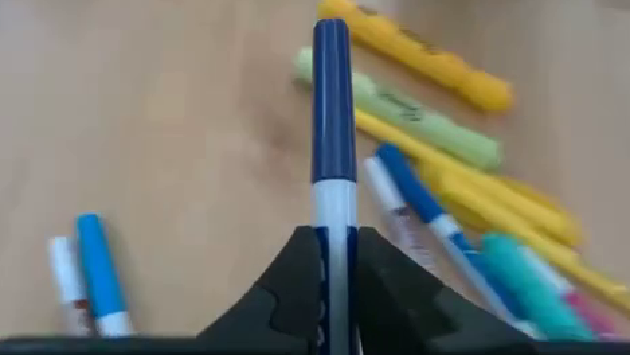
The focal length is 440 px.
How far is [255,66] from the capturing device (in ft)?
0.843

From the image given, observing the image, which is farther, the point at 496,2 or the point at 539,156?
the point at 496,2

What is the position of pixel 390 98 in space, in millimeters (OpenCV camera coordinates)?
(41, -43, 243)

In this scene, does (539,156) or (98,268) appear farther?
(539,156)

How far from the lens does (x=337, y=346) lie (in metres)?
0.089

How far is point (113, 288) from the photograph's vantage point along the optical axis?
0.176 meters

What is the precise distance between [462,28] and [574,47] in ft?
0.264

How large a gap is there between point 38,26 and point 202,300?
0.618ft

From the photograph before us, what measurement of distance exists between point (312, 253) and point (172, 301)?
0.124m

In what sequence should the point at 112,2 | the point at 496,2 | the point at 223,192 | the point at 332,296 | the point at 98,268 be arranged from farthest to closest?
1. the point at 496,2
2. the point at 112,2
3. the point at 223,192
4. the point at 98,268
5. the point at 332,296

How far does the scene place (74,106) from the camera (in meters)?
0.226

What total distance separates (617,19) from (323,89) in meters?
0.321

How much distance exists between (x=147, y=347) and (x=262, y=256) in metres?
0.175

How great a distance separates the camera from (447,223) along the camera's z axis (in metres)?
0.216

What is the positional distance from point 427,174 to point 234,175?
0.101 m

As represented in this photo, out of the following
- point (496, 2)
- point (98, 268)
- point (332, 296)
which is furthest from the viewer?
point (496, 2)

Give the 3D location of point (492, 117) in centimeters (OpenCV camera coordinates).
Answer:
(10.6, -3.6, 26.8)

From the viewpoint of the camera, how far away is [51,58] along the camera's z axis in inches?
9.31

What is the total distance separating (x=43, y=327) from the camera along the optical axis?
0.177 meters

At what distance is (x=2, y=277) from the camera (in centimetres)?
18.3

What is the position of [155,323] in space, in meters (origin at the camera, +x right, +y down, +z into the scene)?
(-0.069, 0.063, 0.183)

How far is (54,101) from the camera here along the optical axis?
8.87 inches

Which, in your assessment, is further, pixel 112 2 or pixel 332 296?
pixel 112 2
